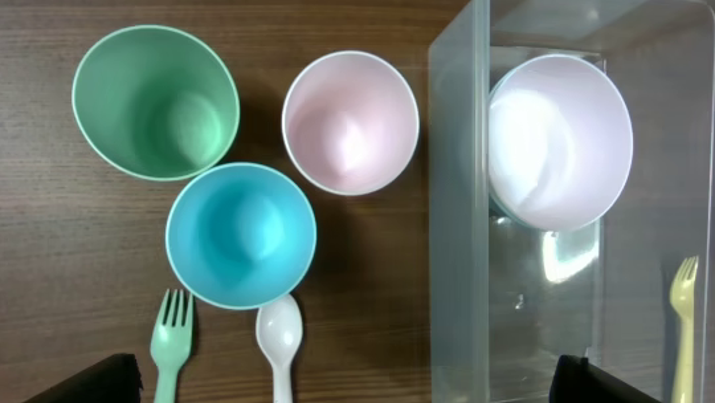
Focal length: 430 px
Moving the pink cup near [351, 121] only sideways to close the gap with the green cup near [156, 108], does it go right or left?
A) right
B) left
B) left
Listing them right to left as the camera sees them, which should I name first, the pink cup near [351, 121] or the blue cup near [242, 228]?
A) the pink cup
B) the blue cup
A) the pink cup
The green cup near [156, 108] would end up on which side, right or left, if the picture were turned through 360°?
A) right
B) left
B) left
